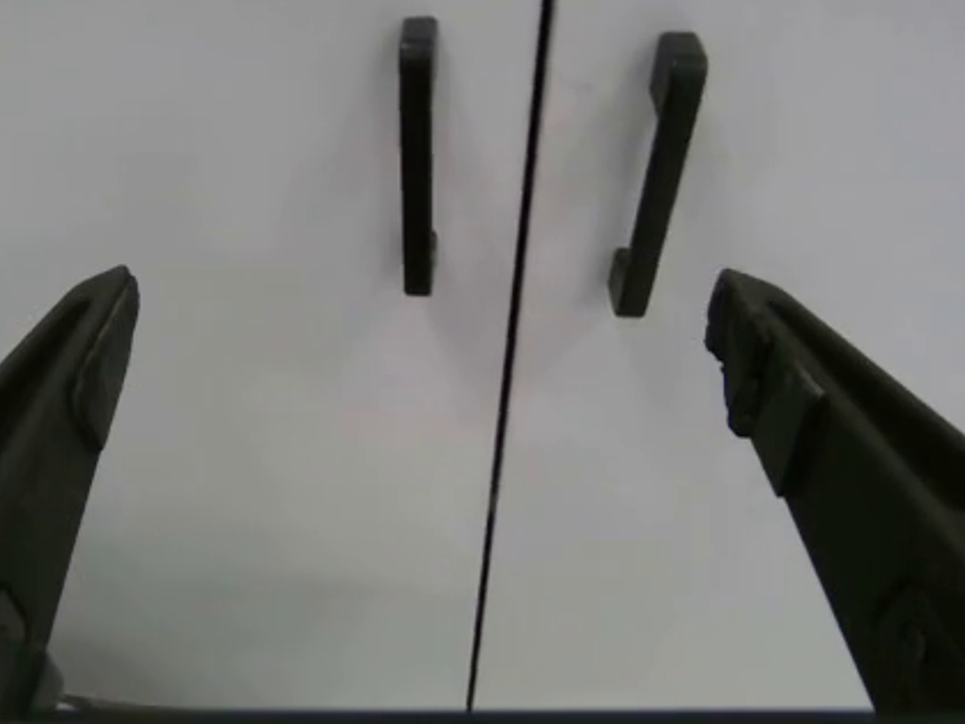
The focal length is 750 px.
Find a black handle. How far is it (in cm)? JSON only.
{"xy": [678, 79], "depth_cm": 22.2}
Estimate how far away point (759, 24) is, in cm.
22.8
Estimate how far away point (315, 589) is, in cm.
48.3
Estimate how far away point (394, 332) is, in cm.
33.2
